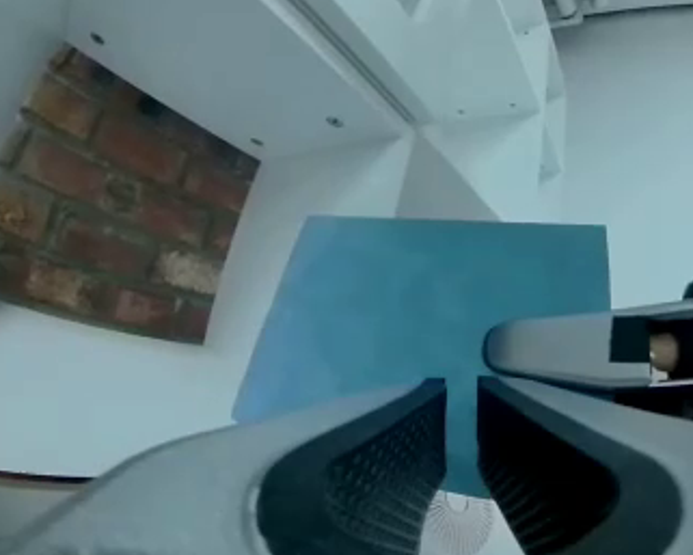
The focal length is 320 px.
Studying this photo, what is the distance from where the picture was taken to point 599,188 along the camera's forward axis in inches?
35.23

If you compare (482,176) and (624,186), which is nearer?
(482,176)

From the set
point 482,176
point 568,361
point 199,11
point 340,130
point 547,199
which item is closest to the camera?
point 568,361

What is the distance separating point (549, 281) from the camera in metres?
0.143

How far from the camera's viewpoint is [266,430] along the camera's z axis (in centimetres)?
8.2

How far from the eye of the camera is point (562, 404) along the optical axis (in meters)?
0.076

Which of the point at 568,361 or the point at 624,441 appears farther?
the point at 568,361

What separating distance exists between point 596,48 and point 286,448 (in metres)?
1.774

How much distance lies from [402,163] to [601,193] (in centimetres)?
107.4

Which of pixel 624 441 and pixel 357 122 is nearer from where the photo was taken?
pixel 624 441

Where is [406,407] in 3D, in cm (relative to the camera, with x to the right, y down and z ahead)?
(1.6, 3.8, 9.3)

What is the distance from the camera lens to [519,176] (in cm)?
56.9

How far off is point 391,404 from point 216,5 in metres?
0.226

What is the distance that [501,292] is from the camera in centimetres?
15.6

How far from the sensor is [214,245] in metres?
0.474

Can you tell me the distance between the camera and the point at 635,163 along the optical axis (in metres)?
0.808

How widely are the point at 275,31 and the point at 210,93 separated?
126mm

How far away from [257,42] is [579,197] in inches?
46.40

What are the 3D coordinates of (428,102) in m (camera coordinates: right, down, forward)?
(0.059, -0.141, 0.235)

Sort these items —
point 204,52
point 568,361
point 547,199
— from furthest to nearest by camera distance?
point 547,199, point 204,52, point 568,361

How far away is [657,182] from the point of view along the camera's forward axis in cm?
74.9

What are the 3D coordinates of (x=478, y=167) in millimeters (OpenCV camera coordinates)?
(274, -238, 634)

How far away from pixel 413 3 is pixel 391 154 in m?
0.134
